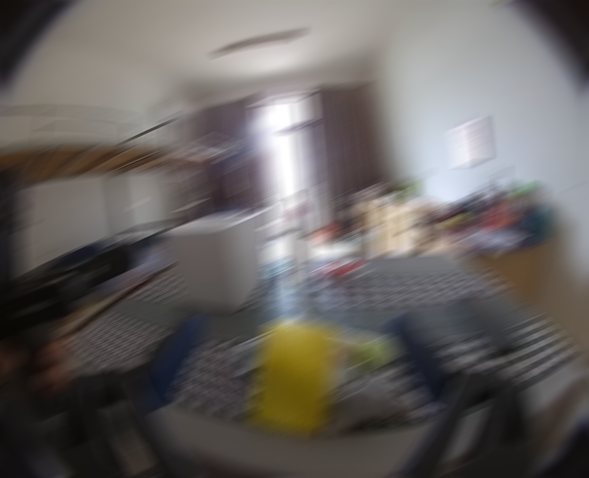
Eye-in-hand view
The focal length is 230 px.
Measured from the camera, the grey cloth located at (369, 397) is 165 mm away.
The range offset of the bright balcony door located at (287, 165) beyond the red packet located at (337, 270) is 3417 mm.
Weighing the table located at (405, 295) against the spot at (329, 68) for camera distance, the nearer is the table located at (405, 295).
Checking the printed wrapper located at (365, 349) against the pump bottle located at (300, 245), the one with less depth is the printed wrapper.
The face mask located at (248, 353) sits 248 mm from the camera.
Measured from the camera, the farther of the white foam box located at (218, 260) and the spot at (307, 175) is the spot at (307, 175).
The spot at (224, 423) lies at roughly 178 mm from the camera.
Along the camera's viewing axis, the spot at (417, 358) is 74 mm out.
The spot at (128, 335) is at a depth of 318 mm.
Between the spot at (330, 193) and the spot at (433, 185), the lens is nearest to the spot at (433, 185).
